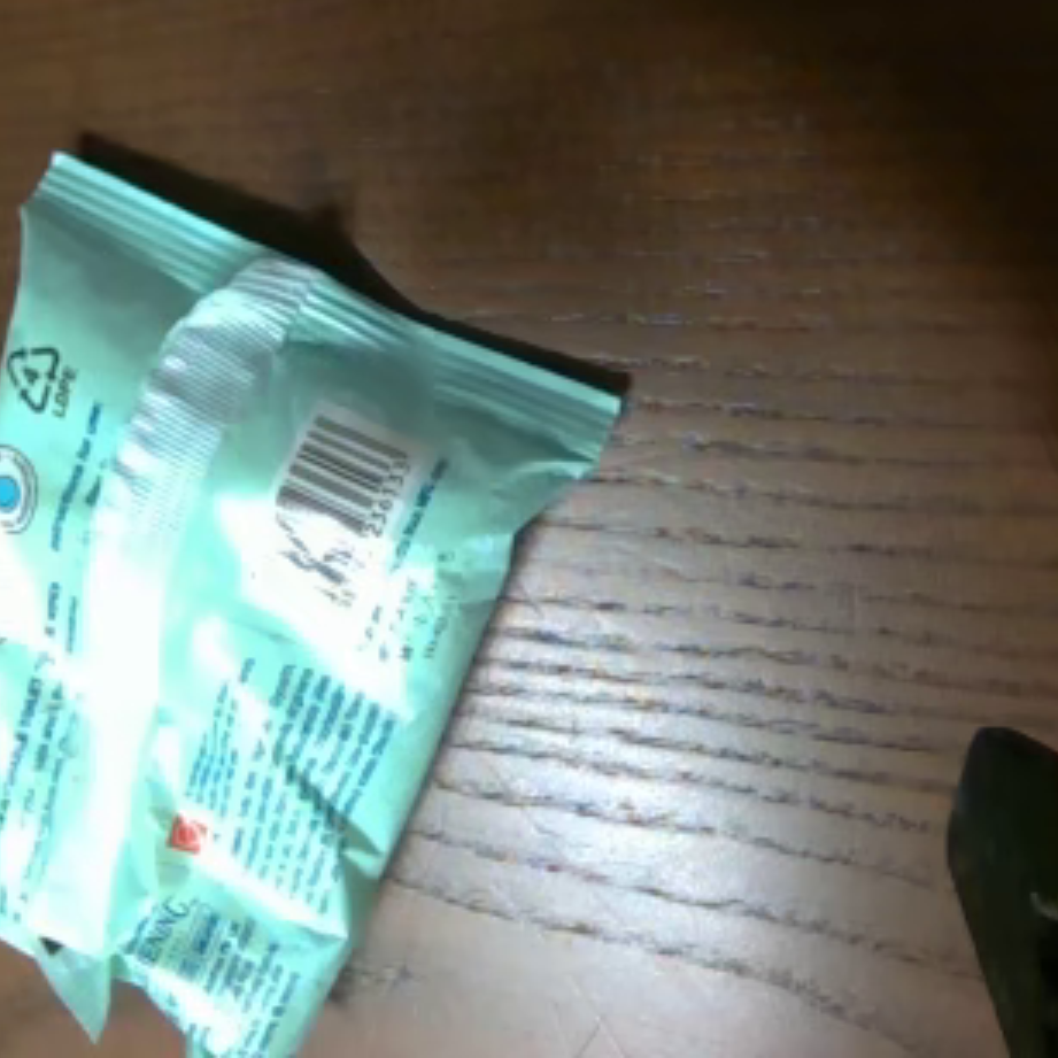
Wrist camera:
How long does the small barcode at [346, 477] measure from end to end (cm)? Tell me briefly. around 2.1 cm
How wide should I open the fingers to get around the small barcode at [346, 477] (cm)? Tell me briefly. 1.4 cm
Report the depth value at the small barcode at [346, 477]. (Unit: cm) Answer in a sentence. That's 14.0 cm.
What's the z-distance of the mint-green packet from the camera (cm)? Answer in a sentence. The mint-green packet sits about 14.2 cm away.
